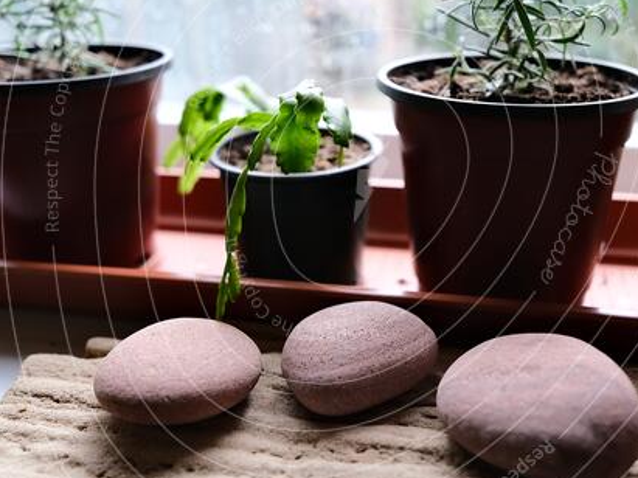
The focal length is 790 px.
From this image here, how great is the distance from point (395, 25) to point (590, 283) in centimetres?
30

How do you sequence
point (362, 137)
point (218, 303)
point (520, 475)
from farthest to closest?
point (362, 137) > point (218, 303) > point (520, 475)

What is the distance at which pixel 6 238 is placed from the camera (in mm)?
586

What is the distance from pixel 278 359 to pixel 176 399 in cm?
9

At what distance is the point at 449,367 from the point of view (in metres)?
0.47

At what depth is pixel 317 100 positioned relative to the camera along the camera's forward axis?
0.50 m

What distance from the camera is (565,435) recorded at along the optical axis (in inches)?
14.2

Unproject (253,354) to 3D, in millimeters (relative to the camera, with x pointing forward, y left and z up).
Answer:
(462, 37, -67)

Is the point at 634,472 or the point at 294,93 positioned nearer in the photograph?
the point at 634,472

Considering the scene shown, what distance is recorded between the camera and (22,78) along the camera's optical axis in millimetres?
583

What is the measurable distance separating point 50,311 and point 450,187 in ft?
0.97

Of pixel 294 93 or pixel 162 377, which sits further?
pixel 294 93

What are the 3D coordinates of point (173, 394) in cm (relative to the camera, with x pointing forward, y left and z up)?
(42, 7, -8)

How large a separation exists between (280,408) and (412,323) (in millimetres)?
89

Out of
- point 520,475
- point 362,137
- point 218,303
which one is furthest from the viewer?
point 362,137

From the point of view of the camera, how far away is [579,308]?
0.47m

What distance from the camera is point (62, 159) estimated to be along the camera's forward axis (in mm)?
556

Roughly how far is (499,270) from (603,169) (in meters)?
0.09

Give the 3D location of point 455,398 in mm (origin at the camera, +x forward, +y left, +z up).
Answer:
(404, -70, -81)

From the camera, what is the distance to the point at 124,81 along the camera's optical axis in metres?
0.54

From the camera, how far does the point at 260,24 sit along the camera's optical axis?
75 cm

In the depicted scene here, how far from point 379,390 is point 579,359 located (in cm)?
11

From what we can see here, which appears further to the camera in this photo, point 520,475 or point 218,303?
point 218,303
